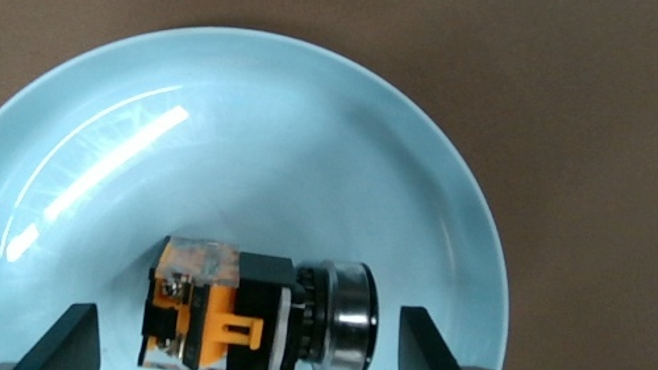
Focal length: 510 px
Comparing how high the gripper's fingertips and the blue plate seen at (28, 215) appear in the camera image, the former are lower.
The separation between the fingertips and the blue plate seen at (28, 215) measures 8.0 centimeters.
